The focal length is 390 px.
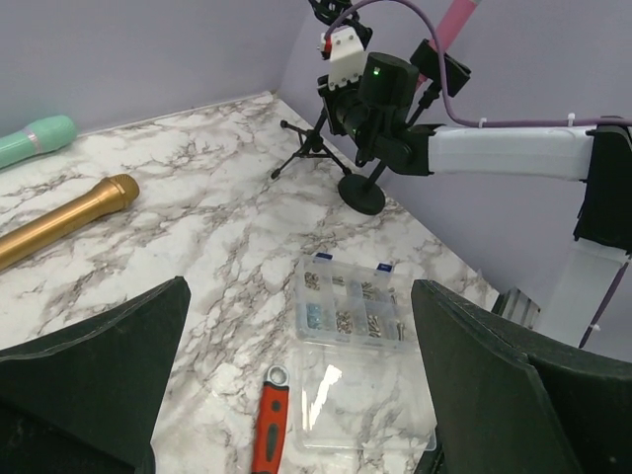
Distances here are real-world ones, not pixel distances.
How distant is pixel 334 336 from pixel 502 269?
1.578 feet

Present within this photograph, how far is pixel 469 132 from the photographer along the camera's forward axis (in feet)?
1.52

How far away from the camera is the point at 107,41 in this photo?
556mm

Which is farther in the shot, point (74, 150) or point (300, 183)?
point (300, 183)

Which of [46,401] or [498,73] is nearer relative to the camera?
[46,401]

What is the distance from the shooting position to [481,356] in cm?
8.8

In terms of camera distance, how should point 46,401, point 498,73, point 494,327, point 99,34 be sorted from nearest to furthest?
1. point 46,401
2. point 494,327
3. point 99,34
4. point 498,73

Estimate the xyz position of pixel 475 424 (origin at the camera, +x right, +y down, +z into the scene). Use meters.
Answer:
(0.038, 0.044, 0.092)

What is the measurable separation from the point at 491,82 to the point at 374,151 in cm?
33.4

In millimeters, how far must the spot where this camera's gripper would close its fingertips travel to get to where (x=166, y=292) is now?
49

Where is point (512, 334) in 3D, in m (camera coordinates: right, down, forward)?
(0.045, 0.022, 0.090)

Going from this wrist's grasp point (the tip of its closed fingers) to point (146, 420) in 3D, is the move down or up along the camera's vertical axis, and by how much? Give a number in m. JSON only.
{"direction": "down", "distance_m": 0.033}

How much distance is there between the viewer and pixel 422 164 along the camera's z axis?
507mm

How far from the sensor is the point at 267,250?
0.63m

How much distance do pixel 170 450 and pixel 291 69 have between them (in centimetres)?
84.6

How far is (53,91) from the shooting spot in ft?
1.79

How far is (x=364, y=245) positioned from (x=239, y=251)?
253 millimetres

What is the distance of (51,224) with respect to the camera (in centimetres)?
47.5

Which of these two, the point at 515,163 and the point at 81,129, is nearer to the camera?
the point at 515,163

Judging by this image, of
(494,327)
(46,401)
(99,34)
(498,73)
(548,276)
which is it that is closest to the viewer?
(46,401)

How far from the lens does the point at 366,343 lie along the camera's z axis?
0.59 meters

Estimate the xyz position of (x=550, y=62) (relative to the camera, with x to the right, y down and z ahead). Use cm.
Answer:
(39.2, -30.3, 64.7)

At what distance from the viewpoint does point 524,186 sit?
75.2 cm

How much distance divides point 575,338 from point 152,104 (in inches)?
30.17

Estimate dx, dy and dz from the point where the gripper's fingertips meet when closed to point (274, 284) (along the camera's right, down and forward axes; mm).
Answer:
(-62, 48, 448)

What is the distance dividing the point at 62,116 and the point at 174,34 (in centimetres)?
22.1

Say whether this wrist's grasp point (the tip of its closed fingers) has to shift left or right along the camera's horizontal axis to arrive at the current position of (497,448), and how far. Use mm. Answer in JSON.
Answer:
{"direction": "right", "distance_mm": 44}
